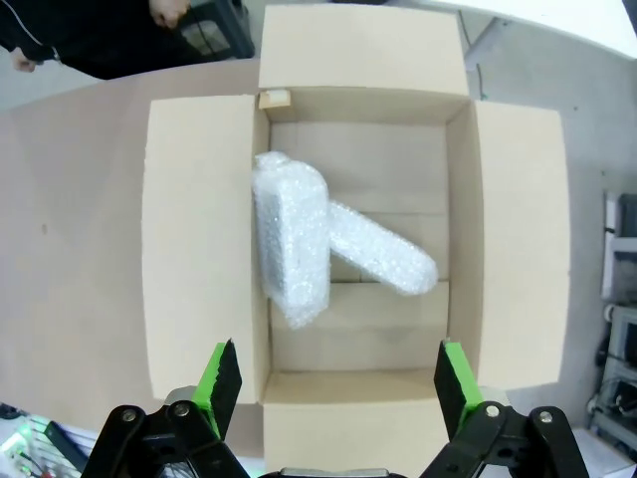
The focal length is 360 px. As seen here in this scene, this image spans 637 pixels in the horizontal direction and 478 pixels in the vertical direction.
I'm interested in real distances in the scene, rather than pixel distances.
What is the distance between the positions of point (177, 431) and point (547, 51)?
6.507 ft

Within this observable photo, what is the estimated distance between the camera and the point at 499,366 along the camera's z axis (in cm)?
37.0

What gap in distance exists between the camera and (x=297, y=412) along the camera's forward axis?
37.8 cm

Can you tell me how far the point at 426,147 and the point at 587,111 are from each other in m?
1.557

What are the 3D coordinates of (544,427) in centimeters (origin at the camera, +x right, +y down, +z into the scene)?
(6.8, 5.4, 8.3)

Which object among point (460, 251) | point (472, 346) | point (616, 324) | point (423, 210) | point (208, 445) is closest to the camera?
point (208, 445)

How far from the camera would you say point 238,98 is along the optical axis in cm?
36.5

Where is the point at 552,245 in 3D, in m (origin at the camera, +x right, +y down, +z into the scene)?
(0.276, -0.002, 0.364)

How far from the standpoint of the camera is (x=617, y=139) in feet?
4.403

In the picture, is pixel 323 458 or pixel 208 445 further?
pixel 323 458

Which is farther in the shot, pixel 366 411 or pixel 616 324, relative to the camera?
pixel 616 324

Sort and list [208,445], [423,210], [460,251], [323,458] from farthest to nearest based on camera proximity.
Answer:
[423,210] > [460,251] > [323,458] > [208,445]

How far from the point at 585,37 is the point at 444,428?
74.6cm

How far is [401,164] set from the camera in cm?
47.3

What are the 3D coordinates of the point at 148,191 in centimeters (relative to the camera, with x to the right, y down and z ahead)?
(-18.2, -5.9, 35.6)

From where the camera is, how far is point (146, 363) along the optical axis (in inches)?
19.07

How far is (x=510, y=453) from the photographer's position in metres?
0.091

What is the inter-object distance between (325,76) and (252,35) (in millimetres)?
1206

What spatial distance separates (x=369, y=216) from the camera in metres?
0.474

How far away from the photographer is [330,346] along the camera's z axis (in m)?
0.474

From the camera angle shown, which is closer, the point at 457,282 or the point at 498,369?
the point at 498,369

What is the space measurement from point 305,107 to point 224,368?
364 mm

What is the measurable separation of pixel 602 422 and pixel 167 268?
1.929m
